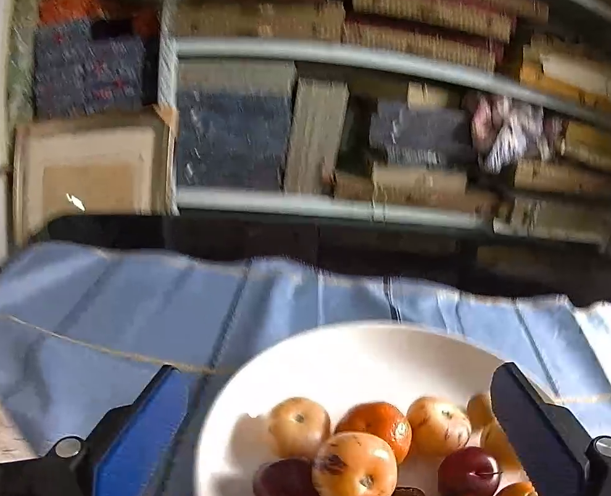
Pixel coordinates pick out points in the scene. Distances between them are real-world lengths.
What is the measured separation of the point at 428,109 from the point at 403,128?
11.2cm

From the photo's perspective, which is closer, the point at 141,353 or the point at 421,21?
the point at 141,353

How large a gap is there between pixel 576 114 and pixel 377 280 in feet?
4.191

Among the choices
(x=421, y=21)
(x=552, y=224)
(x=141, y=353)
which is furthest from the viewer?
(x=552, y=224)

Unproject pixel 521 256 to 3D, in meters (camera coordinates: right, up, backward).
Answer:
(0.848, -0.027, -1.319)

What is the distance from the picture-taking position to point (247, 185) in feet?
4.245

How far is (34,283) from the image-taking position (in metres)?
0.359

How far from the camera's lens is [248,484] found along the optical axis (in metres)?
0.190

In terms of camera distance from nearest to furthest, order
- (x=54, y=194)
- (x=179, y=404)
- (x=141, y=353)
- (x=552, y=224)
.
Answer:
(x=179, y=404), (x=141, y=353), (x=54, y=194), (x=552, y=224)

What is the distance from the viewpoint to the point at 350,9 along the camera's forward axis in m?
1.035

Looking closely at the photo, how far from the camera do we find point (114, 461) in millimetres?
66

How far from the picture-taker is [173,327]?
1.102 feet

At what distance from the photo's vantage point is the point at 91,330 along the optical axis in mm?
315

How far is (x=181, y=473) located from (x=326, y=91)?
46.59 inches

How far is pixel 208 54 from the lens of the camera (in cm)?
108.1

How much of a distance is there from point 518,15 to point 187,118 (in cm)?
123.4

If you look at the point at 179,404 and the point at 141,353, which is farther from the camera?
the point at 141,353

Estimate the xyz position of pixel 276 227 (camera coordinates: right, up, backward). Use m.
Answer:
(-0.104, 0.072, -1.342)

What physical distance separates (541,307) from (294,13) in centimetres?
105.2

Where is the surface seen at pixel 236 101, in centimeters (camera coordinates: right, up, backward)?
(-23.2, 48.1, -116.8)

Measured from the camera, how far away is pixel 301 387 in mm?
262

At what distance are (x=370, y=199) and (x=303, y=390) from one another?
108.2cm

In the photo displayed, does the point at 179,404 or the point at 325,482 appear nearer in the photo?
the point at 179,404
